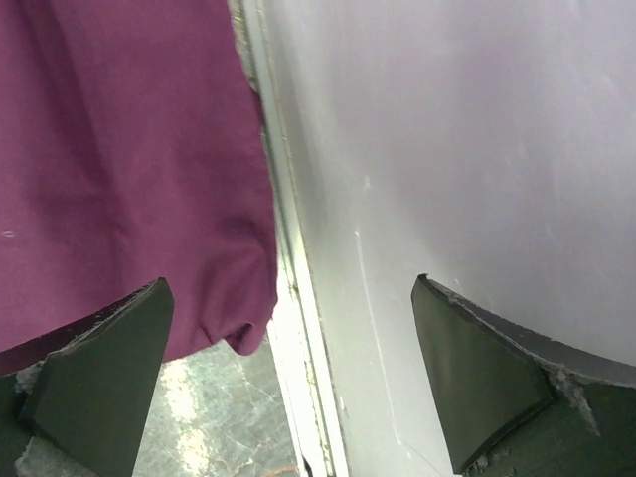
[request] distance from camera to the spot at [233, 85] in centimeters? Number only.
[reply] 24.1
[request] Which is at a greater distance from the camera, the spot at [285, 150] or the spot at [491, 326]?
[reply] spot at [285, 150]
[request] Which is at less depth: the spot at [521, 434] or the spot at [466, 226]?
[reply] spot at [521, 434]
